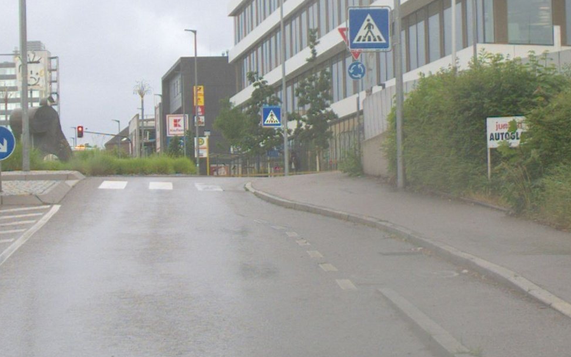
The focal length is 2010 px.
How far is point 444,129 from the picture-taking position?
34.2 m

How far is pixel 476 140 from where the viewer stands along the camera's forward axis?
31293 mm

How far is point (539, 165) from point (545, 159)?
0.66ft

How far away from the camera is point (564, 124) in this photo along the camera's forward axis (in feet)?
84.0

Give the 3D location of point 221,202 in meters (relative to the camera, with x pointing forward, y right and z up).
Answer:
(36.48, -1.15, -0.42)

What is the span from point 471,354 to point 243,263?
81.8 feet

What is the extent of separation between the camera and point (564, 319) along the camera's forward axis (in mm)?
13944

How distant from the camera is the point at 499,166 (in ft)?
101

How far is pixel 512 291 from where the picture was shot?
16.2m

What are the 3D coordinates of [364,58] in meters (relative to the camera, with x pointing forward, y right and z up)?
(44.88, 1.77, 2.65)

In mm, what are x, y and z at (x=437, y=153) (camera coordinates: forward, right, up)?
(34420, 2582, 417)

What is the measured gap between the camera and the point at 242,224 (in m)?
37.1

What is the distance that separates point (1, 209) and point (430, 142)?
7.73 meters

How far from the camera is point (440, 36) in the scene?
120ft

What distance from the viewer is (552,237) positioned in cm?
2152

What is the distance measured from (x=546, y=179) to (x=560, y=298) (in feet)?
36.1
